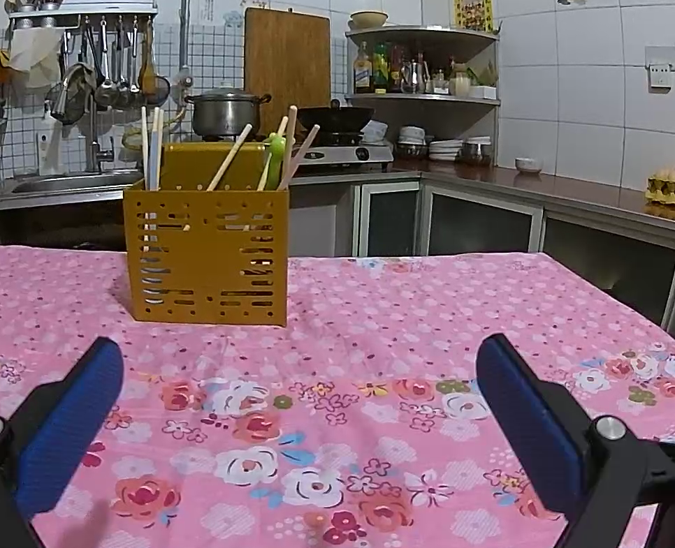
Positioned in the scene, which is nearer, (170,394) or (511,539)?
(511,539)

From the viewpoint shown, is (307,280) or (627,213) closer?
(307,280)

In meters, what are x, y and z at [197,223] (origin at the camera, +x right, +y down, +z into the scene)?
(-0.124, -0.044, 0.365)

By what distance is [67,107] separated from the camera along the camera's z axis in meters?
1.18

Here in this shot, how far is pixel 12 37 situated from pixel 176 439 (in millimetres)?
1536

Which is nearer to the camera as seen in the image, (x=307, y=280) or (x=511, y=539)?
(x=511, y=539)

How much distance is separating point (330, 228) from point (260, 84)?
2.402ft

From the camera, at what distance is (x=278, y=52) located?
1.70m

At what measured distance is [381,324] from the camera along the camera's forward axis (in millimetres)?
413

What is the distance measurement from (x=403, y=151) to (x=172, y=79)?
3.780 ft

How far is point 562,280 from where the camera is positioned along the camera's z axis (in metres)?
0.53

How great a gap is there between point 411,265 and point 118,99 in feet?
4.36

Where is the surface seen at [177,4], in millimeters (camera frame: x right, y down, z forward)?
(-635, -1078, 1402)

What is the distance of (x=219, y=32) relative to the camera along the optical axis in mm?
1546

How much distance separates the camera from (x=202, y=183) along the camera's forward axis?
0.42m

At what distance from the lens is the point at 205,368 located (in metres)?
0.32

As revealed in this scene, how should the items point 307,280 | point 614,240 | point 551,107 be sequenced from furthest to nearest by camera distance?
point 551,107
point 614,240
point 307,280

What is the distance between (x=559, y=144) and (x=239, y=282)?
172.5cm

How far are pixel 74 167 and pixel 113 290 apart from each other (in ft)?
4.24

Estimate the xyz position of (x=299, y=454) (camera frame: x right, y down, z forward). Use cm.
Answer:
(-2.1, 11.2, 24.9)

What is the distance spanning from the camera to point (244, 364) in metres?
0.34

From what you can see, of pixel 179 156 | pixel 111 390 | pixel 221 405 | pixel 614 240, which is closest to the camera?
pixel 111 390

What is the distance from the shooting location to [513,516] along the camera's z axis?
0.20 meters
